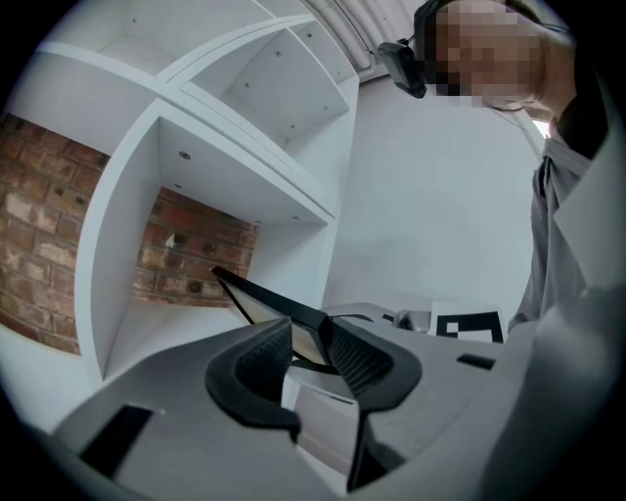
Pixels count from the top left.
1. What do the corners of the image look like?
Dark, from the round fisheye view
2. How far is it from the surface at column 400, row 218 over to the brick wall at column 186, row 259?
70.4 cm
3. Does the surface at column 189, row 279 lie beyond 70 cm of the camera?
nope
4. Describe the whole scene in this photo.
A wide, round-edged view looks past a gripper with dark, ridged fingers that is holding a dark-edged flat object. Behind it is an empty white shelving unit with red-brown brick showing through, next to a plain pale wall. On the right, a person with a blurred-out face wears a dark device on their head and a grey top.
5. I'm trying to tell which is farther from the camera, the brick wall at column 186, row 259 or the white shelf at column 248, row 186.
the brick wall
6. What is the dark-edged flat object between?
It is between the two dark, ridged fingers of the gripper.
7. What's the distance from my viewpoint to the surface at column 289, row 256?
29.3 cm
